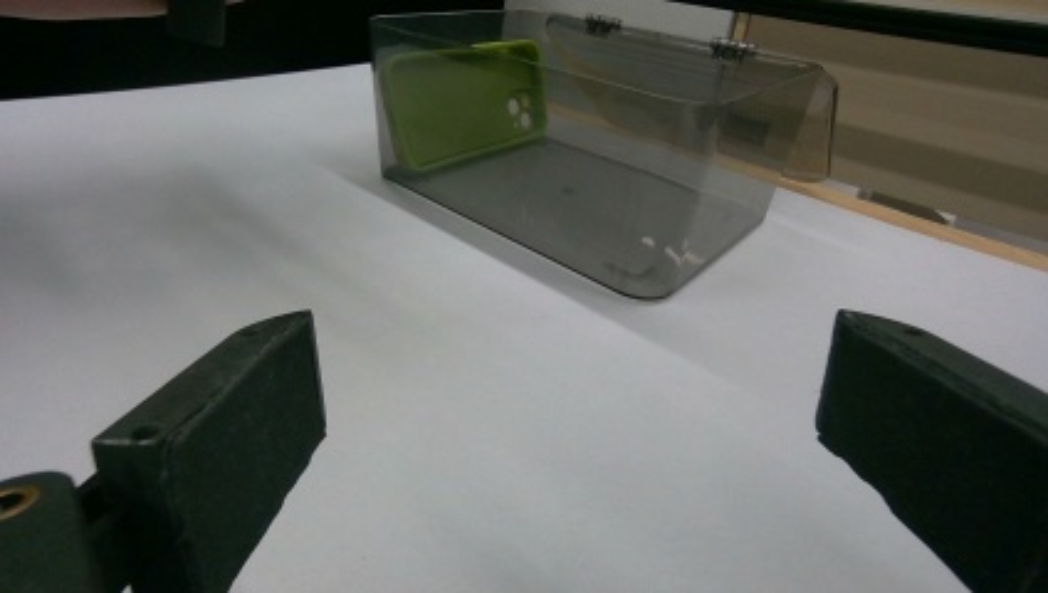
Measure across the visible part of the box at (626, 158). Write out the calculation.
Real size ≈ 24.7 cm
Endpoints: (379, 111), (772, 186)
Apparent size = √((772 − 379)² + (186 − 111)²) = 400 px
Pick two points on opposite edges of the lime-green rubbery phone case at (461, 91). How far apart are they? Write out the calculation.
Real size ≈ 5.5 cm
Endpoints: (456, 50), (471, 156)
Apparent size = √((471 − 456)² + (156 − 50)²) = 107 px
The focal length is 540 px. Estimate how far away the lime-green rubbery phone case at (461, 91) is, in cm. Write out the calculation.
Depth = focal length × real size / apparent size = 540 × 5.5 / 107 = 27.8 cm
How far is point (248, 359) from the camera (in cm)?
7.2
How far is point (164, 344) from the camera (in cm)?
21.7
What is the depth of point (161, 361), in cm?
20.8
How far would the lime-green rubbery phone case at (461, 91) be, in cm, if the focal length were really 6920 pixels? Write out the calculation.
Depth = focal length × real size / apparent size = 6920 × 5.5 / 107 = 355.7 cm
